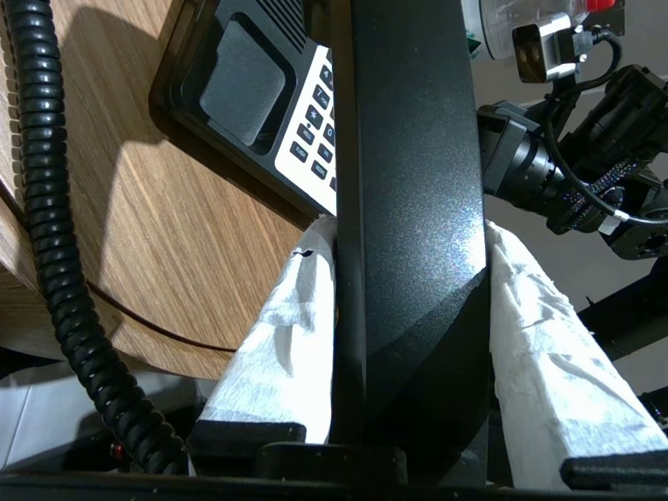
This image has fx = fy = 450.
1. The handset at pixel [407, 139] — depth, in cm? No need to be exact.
Roughly 10 cm from the viewpoint.
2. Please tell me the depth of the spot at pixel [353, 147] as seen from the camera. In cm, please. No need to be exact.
Depth: 10 cm.
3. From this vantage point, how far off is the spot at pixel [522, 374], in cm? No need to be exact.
7 cm.
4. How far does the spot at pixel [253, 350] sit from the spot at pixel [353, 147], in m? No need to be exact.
roughly 0.05 m
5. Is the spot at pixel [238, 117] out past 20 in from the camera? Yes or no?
No
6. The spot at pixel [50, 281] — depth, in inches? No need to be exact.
The depth is 7 in.
